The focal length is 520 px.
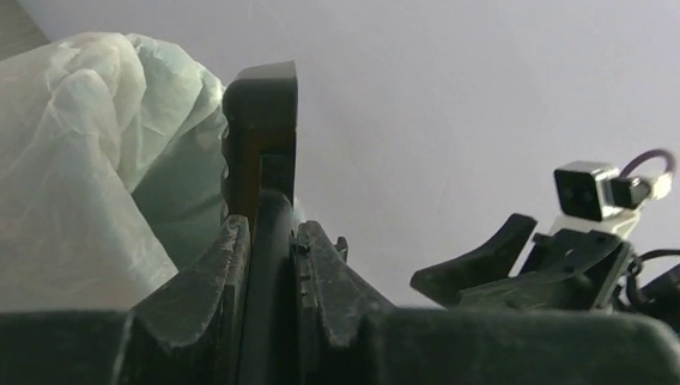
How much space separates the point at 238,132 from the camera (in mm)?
175

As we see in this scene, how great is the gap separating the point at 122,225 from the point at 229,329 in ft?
0.508

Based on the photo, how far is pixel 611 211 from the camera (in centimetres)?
41.4

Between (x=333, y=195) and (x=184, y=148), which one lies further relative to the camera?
(x=333, y=195)

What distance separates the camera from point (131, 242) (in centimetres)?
21.6

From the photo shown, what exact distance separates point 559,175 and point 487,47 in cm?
28.3

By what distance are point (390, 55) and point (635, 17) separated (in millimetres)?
291

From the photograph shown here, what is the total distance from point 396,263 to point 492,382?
31.89 inches

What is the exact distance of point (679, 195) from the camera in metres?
0.773

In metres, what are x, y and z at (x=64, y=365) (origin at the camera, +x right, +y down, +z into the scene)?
(-0.017, 0.011, 0.031)

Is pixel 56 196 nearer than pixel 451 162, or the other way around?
pixel 56 196

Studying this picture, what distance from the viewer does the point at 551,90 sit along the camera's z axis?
0.697m

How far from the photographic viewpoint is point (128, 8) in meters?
0.633

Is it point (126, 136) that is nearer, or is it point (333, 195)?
point (126, 136)

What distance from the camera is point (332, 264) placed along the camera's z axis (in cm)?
10.5

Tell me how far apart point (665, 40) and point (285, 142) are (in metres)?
0.666

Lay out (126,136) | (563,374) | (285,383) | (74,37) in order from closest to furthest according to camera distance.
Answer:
(563,374) → (285,383) → (74,37) → (126,136)

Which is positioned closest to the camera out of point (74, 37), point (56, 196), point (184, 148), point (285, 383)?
point (285, 383)

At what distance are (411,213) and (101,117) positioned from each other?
603mm

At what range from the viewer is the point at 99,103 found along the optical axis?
0.230 metres

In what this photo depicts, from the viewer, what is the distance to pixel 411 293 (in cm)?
86.3

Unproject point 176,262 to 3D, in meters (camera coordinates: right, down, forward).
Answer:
(-0.140, 0.060, 0.432)

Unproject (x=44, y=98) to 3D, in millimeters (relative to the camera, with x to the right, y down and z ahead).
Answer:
(-136, -43, 221)
